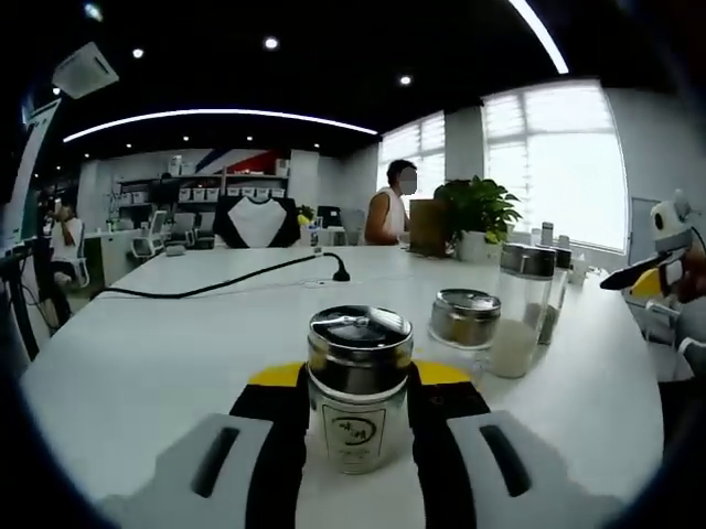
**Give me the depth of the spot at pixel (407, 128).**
The spot at pixel (407, 128) lies at roughly 3.43 m from the camera.

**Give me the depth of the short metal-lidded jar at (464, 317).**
The short metal-lidded jar at (464, 317) lies at roughly 0.11 m from the camera.

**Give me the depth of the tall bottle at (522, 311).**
The tall bottle at (522, 311) lies at roughly 0.15 m from the camera.

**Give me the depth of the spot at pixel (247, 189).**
The spot at pixel (247, 189) lies at roughly 4.11 m from the camera.

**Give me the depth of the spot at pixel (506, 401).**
The spot at pixel (506, 401) lies at roughly 0.13 m from the camera.

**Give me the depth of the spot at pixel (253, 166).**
The spot at pixel (253, 166) lies at roughly 4.29 m from the camera.

